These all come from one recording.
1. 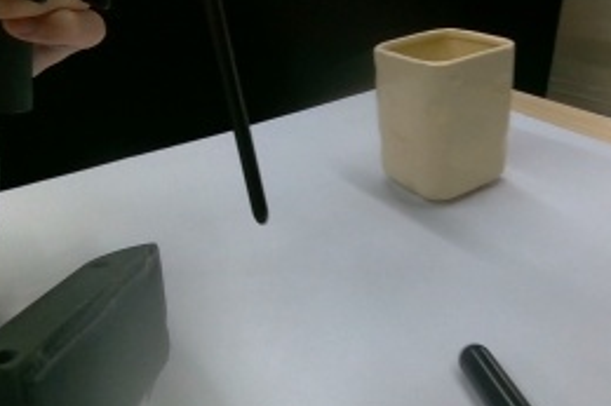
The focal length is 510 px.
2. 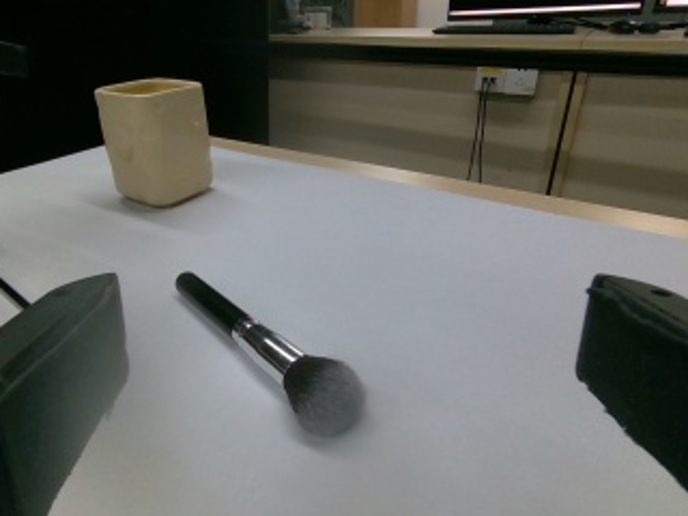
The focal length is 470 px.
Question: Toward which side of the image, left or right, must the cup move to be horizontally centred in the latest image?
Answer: right

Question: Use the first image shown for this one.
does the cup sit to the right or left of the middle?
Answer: right

